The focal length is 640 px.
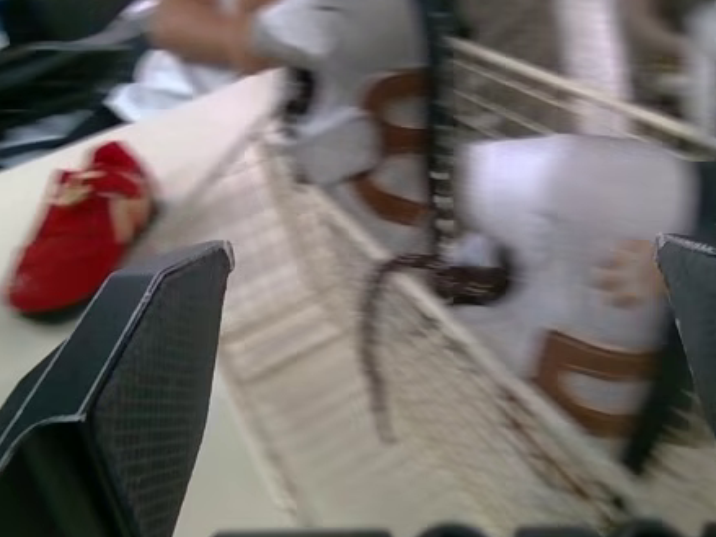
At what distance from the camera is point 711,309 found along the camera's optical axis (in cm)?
8.3

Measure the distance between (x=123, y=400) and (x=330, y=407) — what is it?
0.967 feet

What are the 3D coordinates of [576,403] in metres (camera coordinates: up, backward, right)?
(-0.035, -0.161, 0.056)

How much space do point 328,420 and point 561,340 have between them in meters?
0.209

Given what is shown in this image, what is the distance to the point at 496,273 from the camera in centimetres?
17.8

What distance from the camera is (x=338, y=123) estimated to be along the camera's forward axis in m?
0.232

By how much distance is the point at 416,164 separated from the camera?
24.1 cm

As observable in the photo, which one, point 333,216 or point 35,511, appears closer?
point 35,511

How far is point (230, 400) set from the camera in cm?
37.5

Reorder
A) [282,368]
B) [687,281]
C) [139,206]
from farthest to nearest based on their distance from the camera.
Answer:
[139,206], [282,368], [687,281]

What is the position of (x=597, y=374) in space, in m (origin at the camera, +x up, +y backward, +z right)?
(-0.026, -0.155, 0.060)

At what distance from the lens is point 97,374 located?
0.065 m

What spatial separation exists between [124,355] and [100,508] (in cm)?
1.5

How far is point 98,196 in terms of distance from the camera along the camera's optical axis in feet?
1.657

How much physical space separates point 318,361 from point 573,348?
0.241 metres

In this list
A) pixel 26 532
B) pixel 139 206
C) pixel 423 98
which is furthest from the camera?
pixel 139 206

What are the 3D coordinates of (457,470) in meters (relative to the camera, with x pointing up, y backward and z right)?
(-0.097, -0.305, 0.048)

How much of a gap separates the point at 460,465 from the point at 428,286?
0.132m

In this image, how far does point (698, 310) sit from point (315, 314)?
1.117 feet

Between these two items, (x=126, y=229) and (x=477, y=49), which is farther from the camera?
(x=126, y=229)

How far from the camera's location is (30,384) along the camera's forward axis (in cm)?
6.6

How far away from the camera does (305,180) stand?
0.812ft
